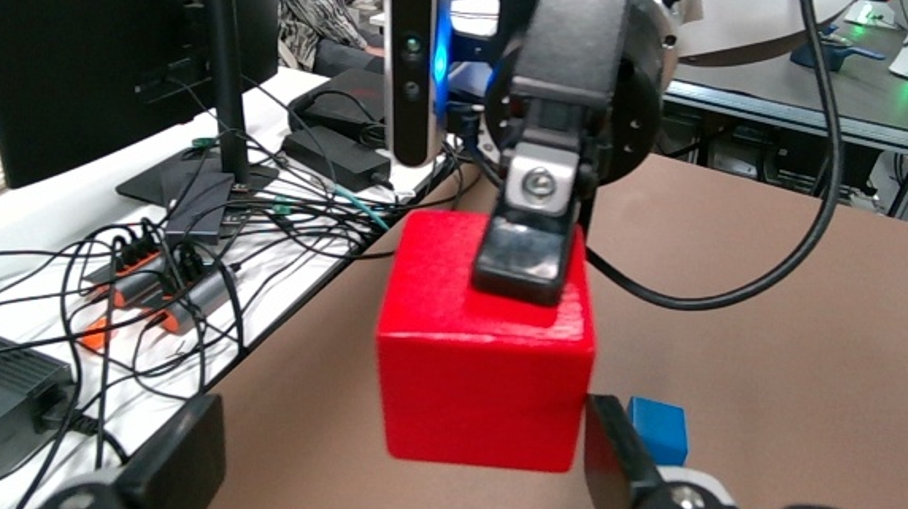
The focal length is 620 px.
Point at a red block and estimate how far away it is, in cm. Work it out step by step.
Location: (483, 371)
Endpoints: (378, 331), (593, 349)
Size in pixels = sqrt((593 - 378)^2 + (349 - 331)^2) = 216 px
Actual size: about 5.4 cm
Depth = focal length * actual size / size in pixels = 620 * 5.4 / 216 = 15.5 cm
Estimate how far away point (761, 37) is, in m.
0.324
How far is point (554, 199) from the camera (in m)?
0.168
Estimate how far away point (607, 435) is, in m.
0.128
